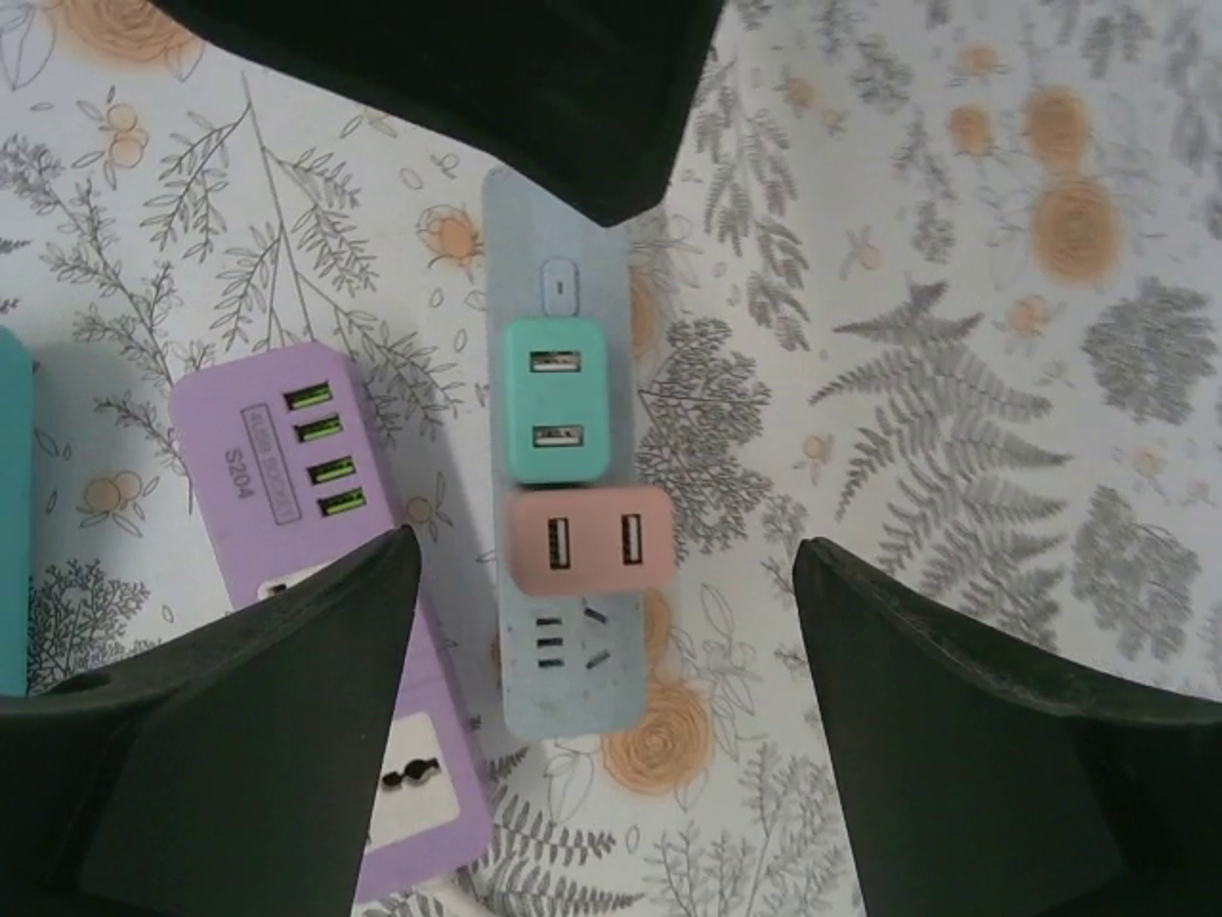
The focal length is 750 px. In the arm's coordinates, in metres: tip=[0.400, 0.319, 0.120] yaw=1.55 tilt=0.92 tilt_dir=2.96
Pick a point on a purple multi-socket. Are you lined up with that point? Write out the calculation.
Purple multi-socket: pixel (277, 440)
Where the gripper would land if lowered vertically: (579, 539)
Error right in the image ≈ -0.079 m
Error up in the image ≈ 0.025 m
Image right, in the arm's axes = (cos(yaw), sin(yaw)) = (cos(1.55), sin(1.55)) = (0.021, 1.000)
Image up, in the arm's axes = (-sin(yaw), cos(yaw)) = (-1.000, 0.021)
Move = error right × image right + error up × image up = -0.079 × (0.021, 1.000) + 0.025 × (-1.000, 0.021) = (-0.027, -0.078) m
Goal = tip + move = (0.400, 0.319) + (-0.027, -0.078) = (0.373, 0.241) m
Length of the move = √((-0.027)² + (-0.078)²) = 0.083 m
Lined up (within 0.02 m)? 0.083 ≥ 0.02, so no
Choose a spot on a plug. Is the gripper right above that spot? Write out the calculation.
Plug: pixel (554, 358)
Where the gripper would land if lowered vertically: (579, 539)
Error right in the image ≈ -0.006 m
Error up in the image ≈ 0.044 m
Image right, in the arm's axes = (cos(yaw), sin(yaw)) = (cos(1.55), sin(1.55)) = (0.021, 1.000)
Image up, in the arm's axes = (-sin(yaw), cos(yaw)) = (-1.000, 0.021)
Move = error right × image right + error up × image up = -0.006 × (0.021, 1.000) + 0.044 × (-1.000, 0.021) = (-0.044, -0.005) m
Goal = tip + move = (0.400, 0.319) + (-0.044, -0.005) = (0.356, 0.314) m
Length of the move = √((-0.044)² + (-0.005)²) = 0.044 m
Lined up (within 0.02 m)? 0.044 ≥ 0.02, so no
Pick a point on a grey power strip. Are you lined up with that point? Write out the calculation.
Grey power strip: pixel (575, 669)
Where the gripper would land if lowered vertically: (579, 539)
Error right in the image ≈ 0.006 m
Error up in the image ≈ -0.043 m
Image right, in the arm's axes = (cos(yaw), sin(yaw)) = (cos(1.55), sin(1.55)) = (0.021, 1.000)
Image up, in the arm's axes = (-sin(yaw), cos(yaw)) = (-1.000, 0.021)
Move = error right × image right + error up × image up = 0.006 × (0.021, 1.000) + (-0.043) × (-1.000, 0.021) = (0.043, 0.005) m
Goal = tip + move = (0.400, 0.319) + (0.043, 0.005) = (0.443, 0.324) m
Length of the move = √(0.043² + 0.005²) = 0.043 m
Lined up (within 0.02 m)? 0.043 ≥ 0.02, so no
